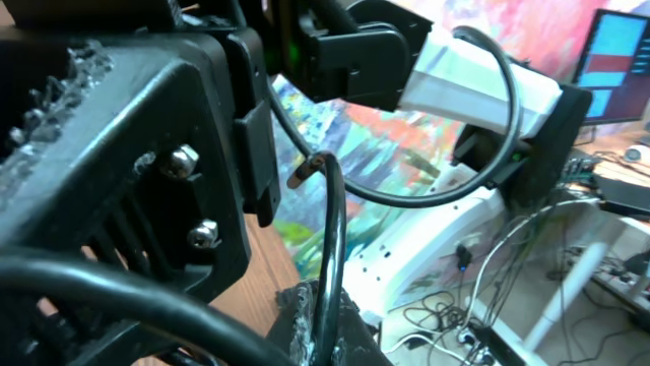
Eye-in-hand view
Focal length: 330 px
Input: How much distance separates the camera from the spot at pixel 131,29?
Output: Roughly 9.1 centimeters from the viewpoint.
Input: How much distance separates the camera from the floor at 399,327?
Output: Roughly 150.4 centimeters from the viewpoint.
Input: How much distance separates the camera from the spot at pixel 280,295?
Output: Roughly 53.8 centimeters from the viewpoint.
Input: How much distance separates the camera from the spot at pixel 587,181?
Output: Roughly 108.5 centimeters from the viewpoint.
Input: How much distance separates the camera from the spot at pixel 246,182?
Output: Roughly 10.6 centimeters from the viewpoint.
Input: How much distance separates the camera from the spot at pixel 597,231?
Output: Roughly 111.8 centimeters from the viewpoint.
